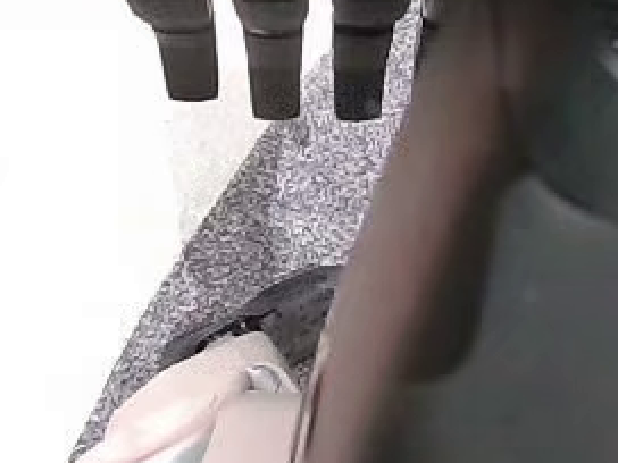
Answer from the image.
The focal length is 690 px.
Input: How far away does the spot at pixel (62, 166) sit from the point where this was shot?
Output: Approximately 630 millimeters.
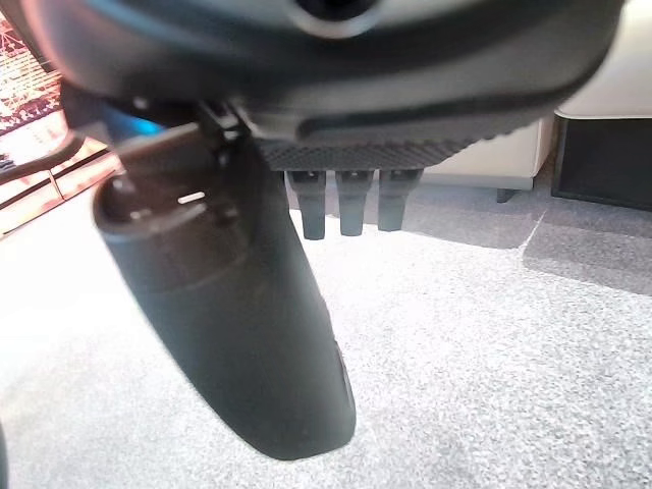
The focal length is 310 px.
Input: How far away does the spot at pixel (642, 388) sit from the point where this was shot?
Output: Approximately 351 millimeters.
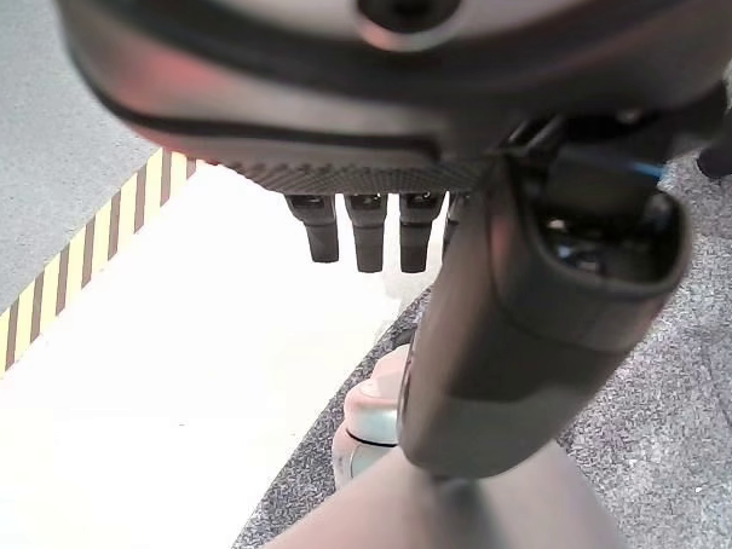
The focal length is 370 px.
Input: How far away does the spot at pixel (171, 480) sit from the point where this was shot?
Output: Approximately 541 millimeters.
